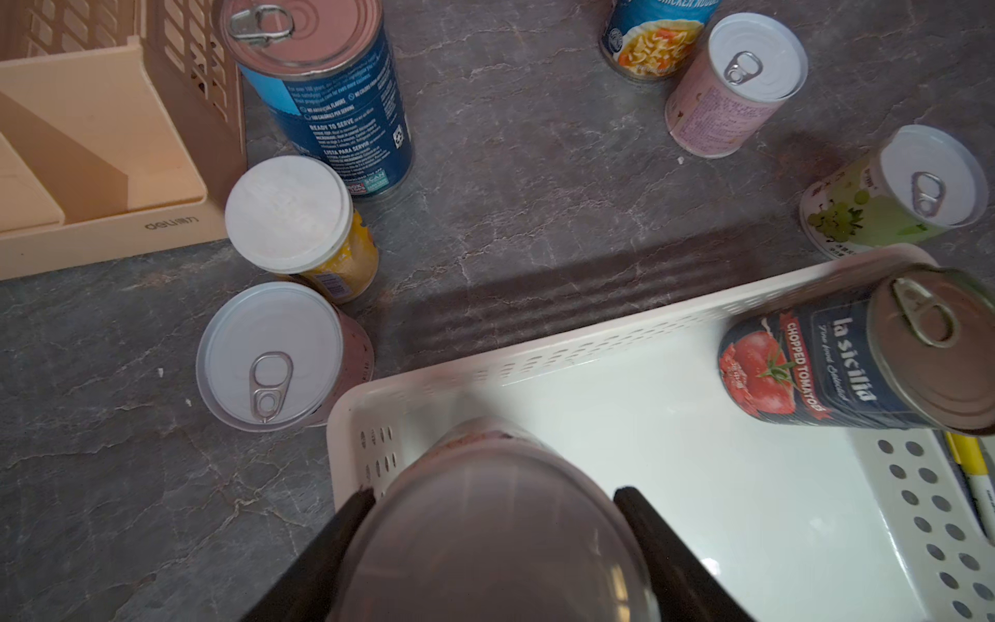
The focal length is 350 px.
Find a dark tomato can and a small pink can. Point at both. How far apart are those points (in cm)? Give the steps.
Dark tomato can: pixel (879, 355), depth ≈ 15.7 cm
Small pink can: pixel (748, 70), depth ≈ 25.6 cm
Offset across the image ≈ 18.4 cm
Depth offset = 25.6 − 15.7 = 9.9 cm
Distance = √(offset across the image² + depth offset²) = √(18.4² + 9.9²) = 20.9 cm
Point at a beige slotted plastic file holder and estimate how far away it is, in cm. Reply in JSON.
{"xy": [122, 130], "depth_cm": 22.8}
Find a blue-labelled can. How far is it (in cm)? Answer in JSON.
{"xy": [312, 55], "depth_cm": 17.8}
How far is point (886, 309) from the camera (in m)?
0.162
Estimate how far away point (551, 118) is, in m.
0.308
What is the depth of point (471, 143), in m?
0.297
